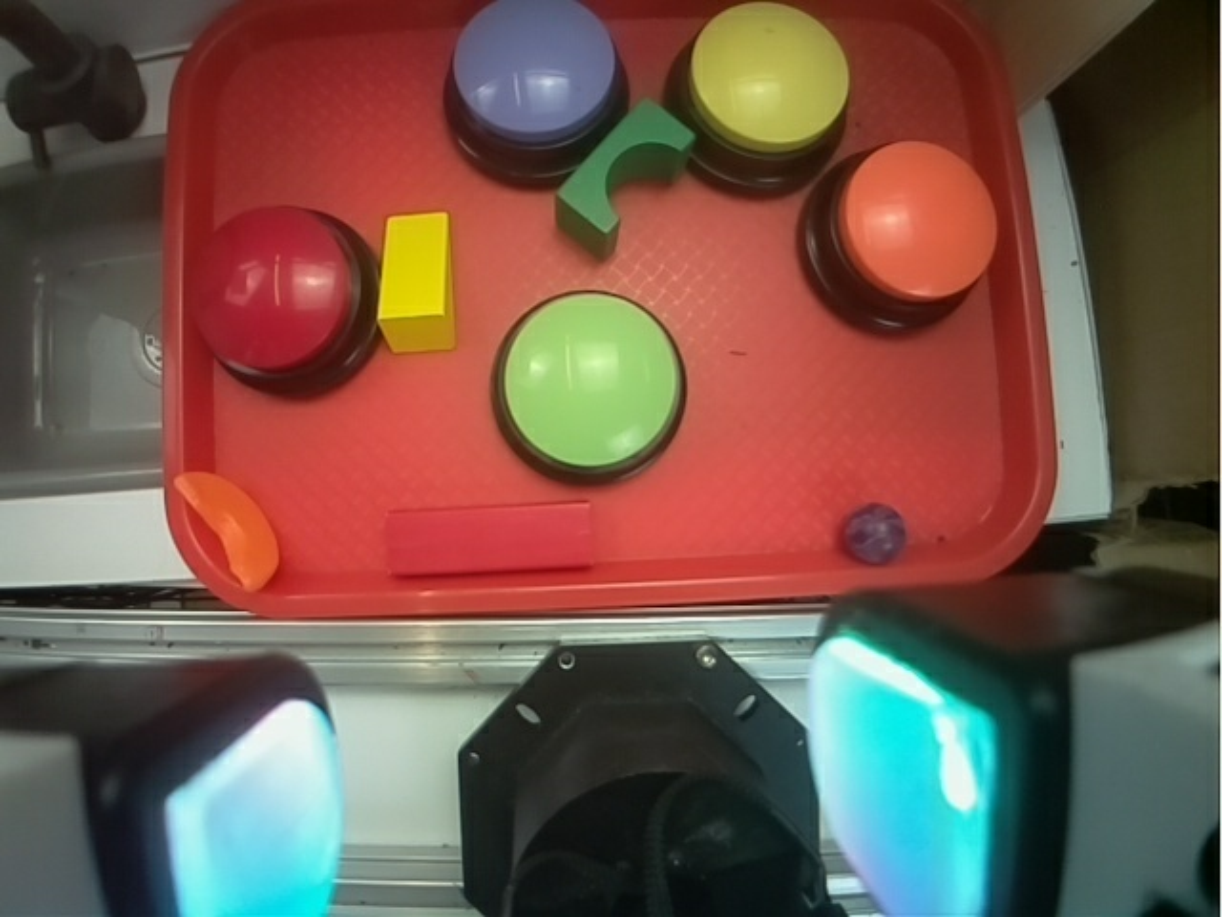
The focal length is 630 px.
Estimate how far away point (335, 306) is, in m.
0.269
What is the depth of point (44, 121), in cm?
28.5
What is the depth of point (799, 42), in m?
0.267
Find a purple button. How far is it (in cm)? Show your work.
Location: (537, 73)
Edge pixels: (445, 90), (627, 90)
Size in the image = 627 - 445 = 182 px
Real size ≈ 8.1 cm
Distance from the camera = focal length * real size / size in the image = 630 * 8.1 / 182 = 28.0 cm
